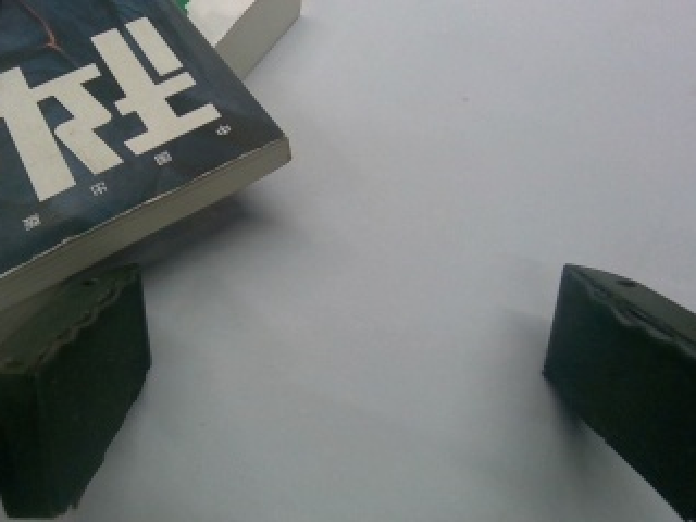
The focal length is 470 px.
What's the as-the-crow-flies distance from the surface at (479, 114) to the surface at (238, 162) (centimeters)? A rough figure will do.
Somewhere around 8 centimeters.

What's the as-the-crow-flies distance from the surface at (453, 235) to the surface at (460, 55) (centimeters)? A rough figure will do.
Somewhere around 7 centimeters.

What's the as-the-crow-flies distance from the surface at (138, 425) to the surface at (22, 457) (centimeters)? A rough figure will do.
Somewhere around 4 centimeters.

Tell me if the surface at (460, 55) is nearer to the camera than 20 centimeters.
Yep

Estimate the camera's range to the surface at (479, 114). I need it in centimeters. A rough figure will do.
About 14 centimeters from the camera.

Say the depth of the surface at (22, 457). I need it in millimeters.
It's roughly 55 millimeters from the lens.

